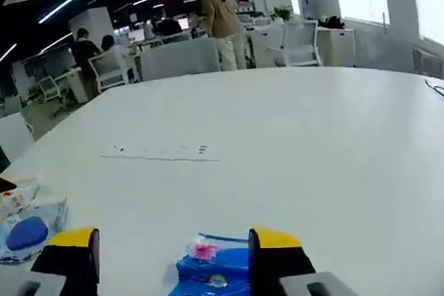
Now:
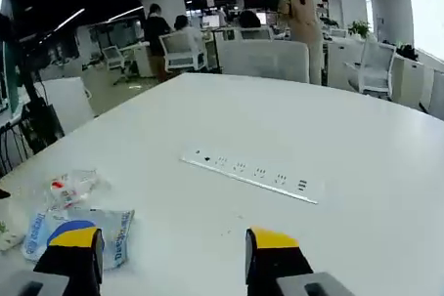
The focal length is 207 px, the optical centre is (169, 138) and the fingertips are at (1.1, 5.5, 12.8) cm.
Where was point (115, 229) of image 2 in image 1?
[54, 215]
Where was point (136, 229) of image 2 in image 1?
[70, 213]
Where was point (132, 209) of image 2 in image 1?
[65, 197]
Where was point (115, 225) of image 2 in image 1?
[54, 213]
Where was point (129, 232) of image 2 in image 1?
[65, 216]
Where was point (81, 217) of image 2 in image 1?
[29, 215]
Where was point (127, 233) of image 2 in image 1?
[64, 218]
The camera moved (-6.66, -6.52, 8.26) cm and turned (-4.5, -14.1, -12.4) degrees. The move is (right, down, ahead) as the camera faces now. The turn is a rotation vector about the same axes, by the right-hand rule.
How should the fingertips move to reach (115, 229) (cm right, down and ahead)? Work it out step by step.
Match in image 1: (54, 215)
Lens distortion: large, but it mostly cancels out here
With the camera's turn undone = (54, 215) rotated by (4.5, 14.1, 12.4) degrees = (105, 172)
Disparity in y = 172 - 229 = -57 px
Pixels from centre = 172 - 138 = 34 px
Depth = (focal length * move down - pixels from centre * move ahead) / disparity = (207 * (-6.52) - 34 * 8.26) / (-57) = (-1349.64 - 280.84) / (-57) = -1630.48 / (-57) = 28.6 cm
Right of the camera ≈ -8.1 cm
Down from the camera ≈ 13.8 cm
Offset = (right, down, depth) - fingertips = (-8.1, 13.8, 28.6) - (1.1, 5.5, 12.8) = (-9.2, 8.3, 15.8) cm
Would the fingertips close on that exact spot? no
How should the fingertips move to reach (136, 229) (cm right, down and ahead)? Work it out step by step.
Match in image 1: (70, 213)
Lens distortion: large, but it mostly cancels out here
With the camera's turn undone = (70, 213) rotated by (4.5, 14.1, 12.4) degrees = (118, 174)
Disparity in y = 174 - 229 = -55 px
Pixels from centre = 174 - 138 = 36 px
Depth = (focal length * move down - pixels from centre * move ahead) / disparity = (207 * (-6.52) - 36 * 8.26) / (-55) = (-1349.64 - 297.36) / (-55) = -1647 / (-55) = 29.9 cm
Right of the camera ≈ -5.1 cm
Down from the camera ≈ 14.3 cm
Offset = (right, down, depth) - fingertips = (-5.1, 14.3, 29.9) - (1.1, 5.5, 12.8) = (-6.2, 8.8, 17.1) cm
Would the fingertips close on that exact spot? no
